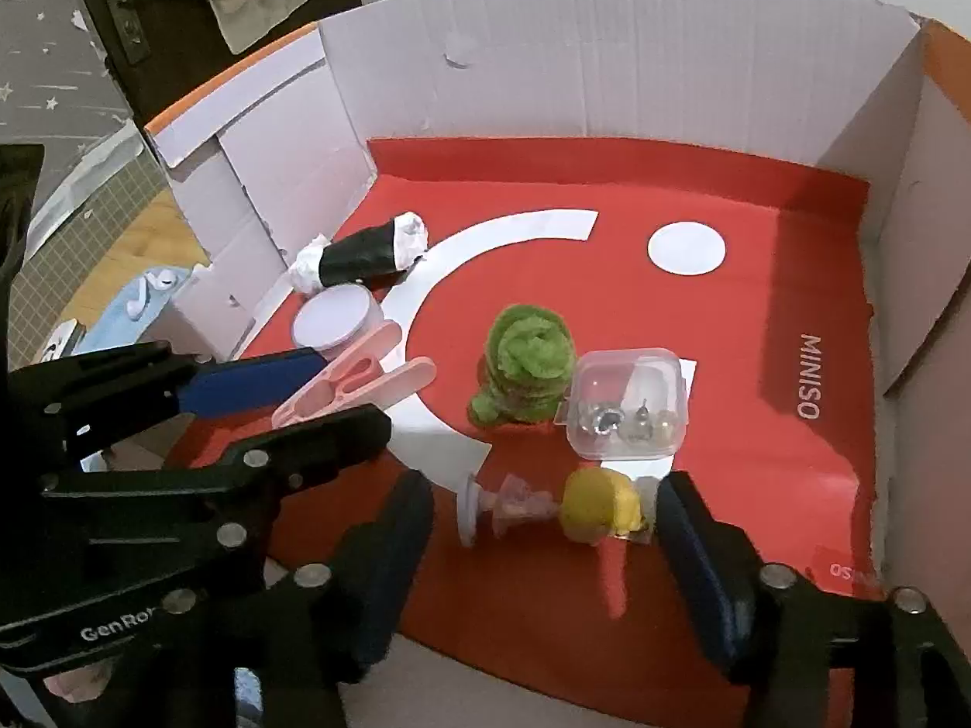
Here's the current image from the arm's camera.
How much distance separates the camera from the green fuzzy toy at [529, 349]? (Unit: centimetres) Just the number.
13.2
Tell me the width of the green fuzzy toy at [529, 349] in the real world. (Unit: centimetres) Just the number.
2.5
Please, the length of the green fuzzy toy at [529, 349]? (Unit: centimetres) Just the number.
3.5
